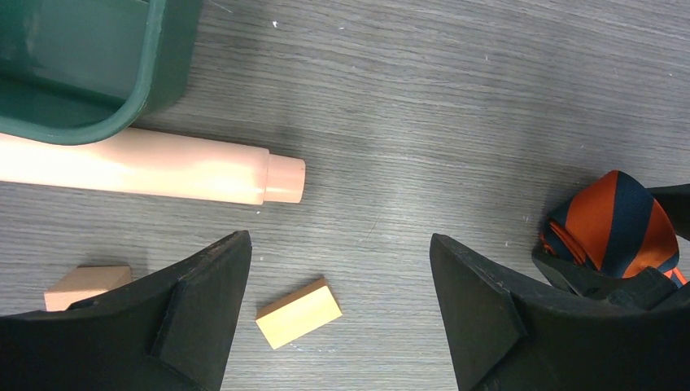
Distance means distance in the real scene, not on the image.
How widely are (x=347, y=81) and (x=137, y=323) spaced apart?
170 millimetres

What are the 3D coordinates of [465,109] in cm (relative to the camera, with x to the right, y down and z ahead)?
(7.6, -5.5, 22.3)

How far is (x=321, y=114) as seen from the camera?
208 mm

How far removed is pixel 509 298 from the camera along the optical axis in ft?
0.260

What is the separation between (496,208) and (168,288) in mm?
218

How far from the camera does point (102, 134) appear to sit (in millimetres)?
114

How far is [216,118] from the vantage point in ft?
0.649

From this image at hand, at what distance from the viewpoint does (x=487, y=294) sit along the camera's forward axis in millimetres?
90

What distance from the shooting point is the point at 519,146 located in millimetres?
236

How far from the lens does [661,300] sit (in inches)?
5.51

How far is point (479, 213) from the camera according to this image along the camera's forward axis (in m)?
0.243

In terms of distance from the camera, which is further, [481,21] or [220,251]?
[481,21]

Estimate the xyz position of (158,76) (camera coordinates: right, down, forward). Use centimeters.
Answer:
(-6.6, -4.2, 12.4)

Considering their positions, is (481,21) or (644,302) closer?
(644,302)

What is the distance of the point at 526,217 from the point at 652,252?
0.233 feet

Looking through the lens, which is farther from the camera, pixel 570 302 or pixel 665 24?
pixel 665 24

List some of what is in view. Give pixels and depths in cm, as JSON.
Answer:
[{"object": "wooden block", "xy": [298, 311], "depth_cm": 22.2}, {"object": "peach cylinder", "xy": [162, 167], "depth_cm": 17.1}]
